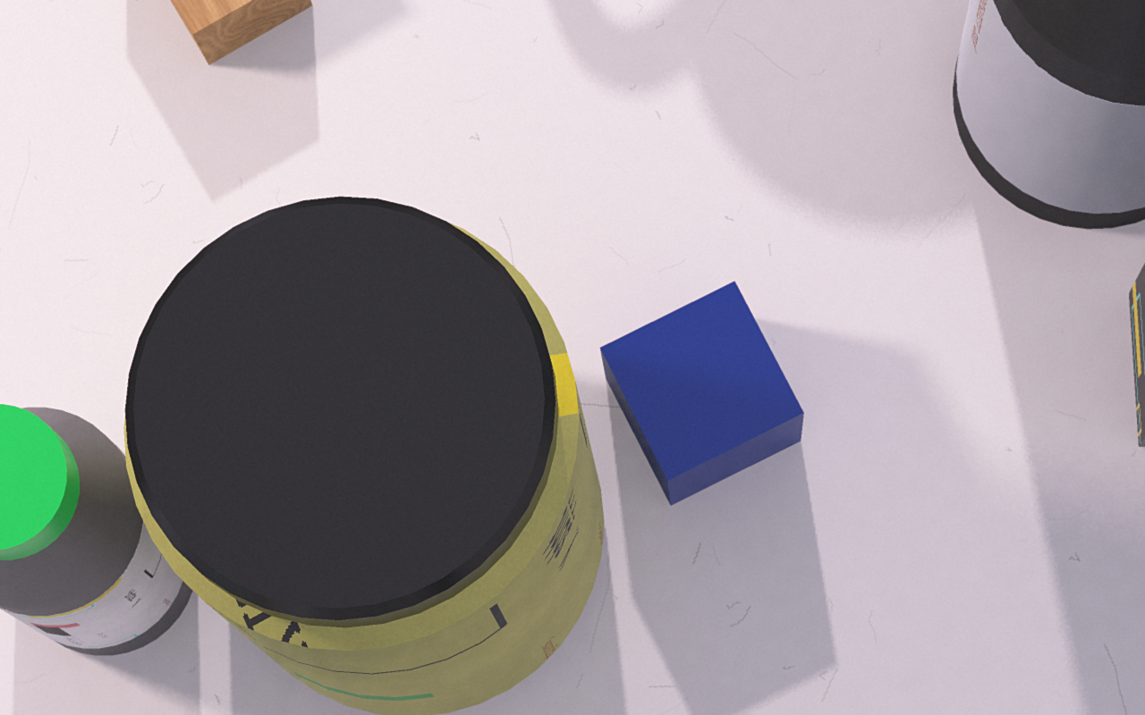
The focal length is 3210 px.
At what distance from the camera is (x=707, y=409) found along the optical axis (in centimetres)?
72.6

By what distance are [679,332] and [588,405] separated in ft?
0.139

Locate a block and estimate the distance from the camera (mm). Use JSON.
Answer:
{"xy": [702, 392], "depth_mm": 727}

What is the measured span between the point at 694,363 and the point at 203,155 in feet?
0.453

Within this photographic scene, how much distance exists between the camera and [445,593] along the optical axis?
607 millimetres

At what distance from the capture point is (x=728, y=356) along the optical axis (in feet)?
2.391

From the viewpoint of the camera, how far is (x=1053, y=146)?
0.710m

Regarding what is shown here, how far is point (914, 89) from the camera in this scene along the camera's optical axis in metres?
0.776

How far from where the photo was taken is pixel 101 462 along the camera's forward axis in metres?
0.671

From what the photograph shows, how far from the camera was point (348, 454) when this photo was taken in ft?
1.995

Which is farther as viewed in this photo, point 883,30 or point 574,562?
point 883,30

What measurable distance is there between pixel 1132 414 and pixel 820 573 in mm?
83

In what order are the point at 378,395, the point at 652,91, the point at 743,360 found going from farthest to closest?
1. the point at 652,91
2. the point at 743,360
3. the point at 378,395

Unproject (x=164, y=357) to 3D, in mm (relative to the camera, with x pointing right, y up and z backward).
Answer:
(-78, 0, -614)

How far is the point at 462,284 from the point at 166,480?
0.067m

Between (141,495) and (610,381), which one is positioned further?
(610,381)

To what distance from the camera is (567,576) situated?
68.5 centimetres

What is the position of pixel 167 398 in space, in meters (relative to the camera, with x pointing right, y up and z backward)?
(-0.077, -0.008, -0.612)
